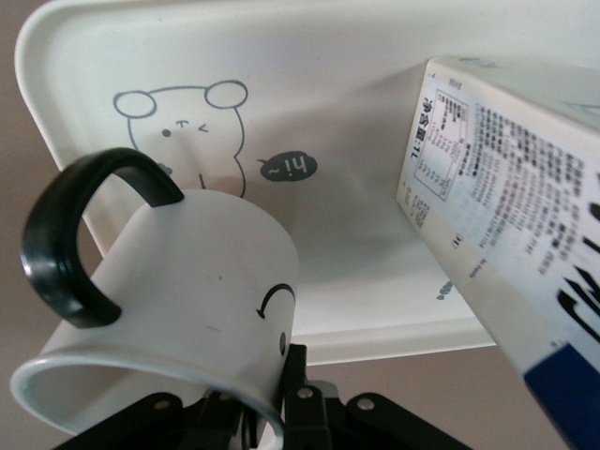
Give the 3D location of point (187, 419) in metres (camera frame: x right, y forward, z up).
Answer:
(-0.035, 0.109, -0.058)

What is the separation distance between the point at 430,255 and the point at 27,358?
0.28 meters

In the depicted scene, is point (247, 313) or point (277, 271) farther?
point (277, 271)

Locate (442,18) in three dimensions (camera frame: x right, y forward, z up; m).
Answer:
(0.058, 0.149, 0.087)

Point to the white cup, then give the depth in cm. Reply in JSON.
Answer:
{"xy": [188, 282], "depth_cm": 11.9}

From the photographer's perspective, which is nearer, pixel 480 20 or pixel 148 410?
pixel 148 410

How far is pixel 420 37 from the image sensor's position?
0.15 metres

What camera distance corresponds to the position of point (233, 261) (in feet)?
0.43

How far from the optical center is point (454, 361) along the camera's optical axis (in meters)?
0.28

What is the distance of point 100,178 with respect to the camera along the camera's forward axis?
0.11 metres

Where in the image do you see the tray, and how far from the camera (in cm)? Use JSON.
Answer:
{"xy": [356, 112], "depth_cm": 16.9}

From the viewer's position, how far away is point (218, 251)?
0.433ft

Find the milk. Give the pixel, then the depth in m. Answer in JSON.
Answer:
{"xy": [506, 216], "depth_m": 0.118}

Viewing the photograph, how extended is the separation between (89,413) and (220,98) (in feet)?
0.47

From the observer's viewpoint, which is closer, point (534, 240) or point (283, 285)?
point (534, 240)

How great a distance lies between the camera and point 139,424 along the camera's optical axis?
102 mm

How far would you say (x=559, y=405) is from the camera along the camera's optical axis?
0.10 meters

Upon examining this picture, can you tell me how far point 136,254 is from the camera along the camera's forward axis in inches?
4.96

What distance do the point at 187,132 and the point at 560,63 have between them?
0.17 meters

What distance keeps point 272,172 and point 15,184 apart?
0.13 meters
